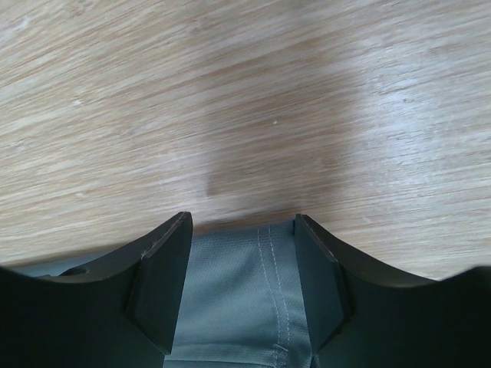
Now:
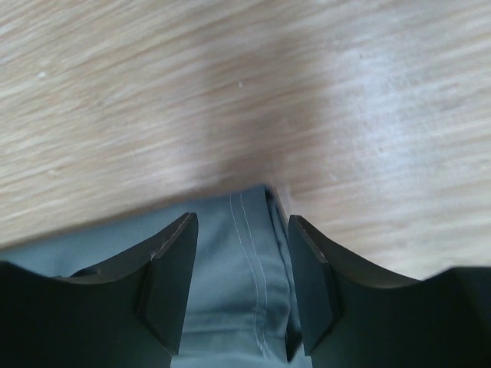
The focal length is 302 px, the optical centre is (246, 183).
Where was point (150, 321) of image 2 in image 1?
on the gripper
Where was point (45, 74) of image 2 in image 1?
[80, 102]
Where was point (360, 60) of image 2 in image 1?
[403, 104]
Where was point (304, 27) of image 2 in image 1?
[346, 68]
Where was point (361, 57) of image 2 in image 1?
[405, 100]
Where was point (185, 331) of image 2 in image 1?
[201, 360]
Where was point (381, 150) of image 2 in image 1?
[420, 195]
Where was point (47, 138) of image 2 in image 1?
[78, 162]
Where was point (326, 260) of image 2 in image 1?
on the gripper
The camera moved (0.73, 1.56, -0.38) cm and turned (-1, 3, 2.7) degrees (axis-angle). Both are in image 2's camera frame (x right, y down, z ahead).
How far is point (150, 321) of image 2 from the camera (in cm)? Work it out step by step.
Match in image 1: it moves with the camera, so can't triangulate
Depth by eye ≈ 7.9 cm
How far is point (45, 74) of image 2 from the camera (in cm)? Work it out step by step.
Match in image 1: (80, 102)
Lens distortion: small
Without the rotation = (80, 102) rotated by (1, -3, -2.7) degrees = (54, 102)
Shift in y = 102 - 74 = 28 px
Pixels from centre = 102 - 183 = -81 px
Depth = (focal length × move down - pixels from centre × move ahead) / shift = (302 × 1.56 - (-81) × (-0.38)) / 28 = (471.12 - 30.78) / 28 = 440.34 / 28 = 15.7 cm
